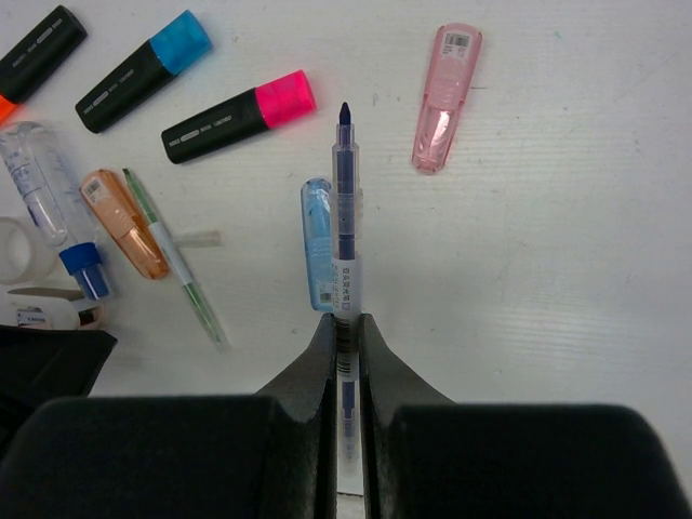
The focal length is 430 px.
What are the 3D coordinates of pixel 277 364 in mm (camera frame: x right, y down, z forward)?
(-54, 69, 296)

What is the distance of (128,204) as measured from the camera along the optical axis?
0.292 meters

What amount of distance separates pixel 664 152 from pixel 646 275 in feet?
0.235

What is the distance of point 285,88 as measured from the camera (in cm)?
25.8

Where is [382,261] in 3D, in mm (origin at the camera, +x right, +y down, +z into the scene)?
(18, -3, 276)

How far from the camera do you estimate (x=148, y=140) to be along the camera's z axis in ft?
0.964

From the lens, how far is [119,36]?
289mm

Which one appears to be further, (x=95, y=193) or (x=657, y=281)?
(x=95, y=193)

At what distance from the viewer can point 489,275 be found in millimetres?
266

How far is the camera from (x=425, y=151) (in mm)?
255

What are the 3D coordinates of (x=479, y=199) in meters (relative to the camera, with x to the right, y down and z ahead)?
(0.077, -0.041, 0.262)

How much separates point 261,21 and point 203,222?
0.449 ft

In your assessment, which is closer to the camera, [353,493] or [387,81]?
[387,81]

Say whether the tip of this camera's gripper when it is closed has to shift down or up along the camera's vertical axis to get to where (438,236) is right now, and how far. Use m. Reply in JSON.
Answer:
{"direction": "up", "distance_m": 0.037}

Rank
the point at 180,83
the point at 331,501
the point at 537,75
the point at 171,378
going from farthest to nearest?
the point at 171,378 > the point at 180,83 > the point at 537,75 > the point at 331,501

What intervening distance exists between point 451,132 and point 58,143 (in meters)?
0.278

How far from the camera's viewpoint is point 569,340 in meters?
0.262

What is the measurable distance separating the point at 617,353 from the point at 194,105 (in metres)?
0.316

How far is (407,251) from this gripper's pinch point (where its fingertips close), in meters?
0.131

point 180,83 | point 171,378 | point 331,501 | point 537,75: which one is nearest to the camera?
point 331,501

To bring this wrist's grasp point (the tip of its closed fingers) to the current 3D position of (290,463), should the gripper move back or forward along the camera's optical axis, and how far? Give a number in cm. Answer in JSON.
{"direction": "back", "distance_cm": 10.2}

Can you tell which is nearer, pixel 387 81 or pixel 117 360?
pixel 387 81

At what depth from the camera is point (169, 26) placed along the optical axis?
0.878 feet

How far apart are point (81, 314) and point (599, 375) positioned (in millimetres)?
346

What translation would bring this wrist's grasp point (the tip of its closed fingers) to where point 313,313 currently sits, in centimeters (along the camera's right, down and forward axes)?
(-2.7, 1.4, 13.8)

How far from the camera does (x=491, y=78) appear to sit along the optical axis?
9.99 inches
